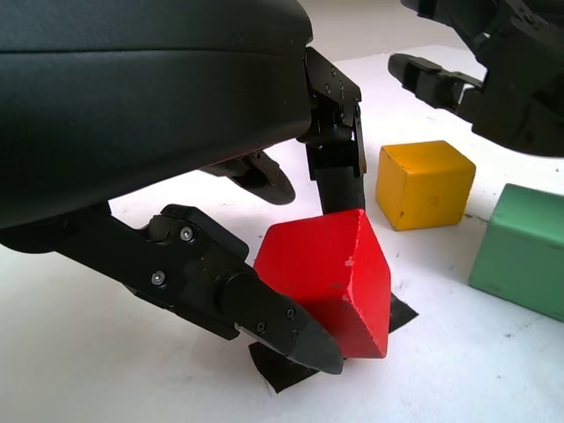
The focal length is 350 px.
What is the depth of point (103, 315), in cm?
19.3
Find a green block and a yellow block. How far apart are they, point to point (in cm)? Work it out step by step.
Green block: pixel (520, 262), depth ≈ 17.1 cm
Yellow block: pixel (426, 178), depth ≈ 21.6 cm
Gap in the image plane ≈ 5.4 cm
Depth gap = 21.6 - 17.1 = 4.5 cm
Straight-line distance = sqrt(gap in the image plane^2 + depth gap^2) = sqrt(5.4^2 + 4.5^2) = 7.0 cm
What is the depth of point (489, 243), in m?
0.175
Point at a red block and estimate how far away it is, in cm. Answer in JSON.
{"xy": [341, 295], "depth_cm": 12.0}
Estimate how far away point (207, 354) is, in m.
0.175
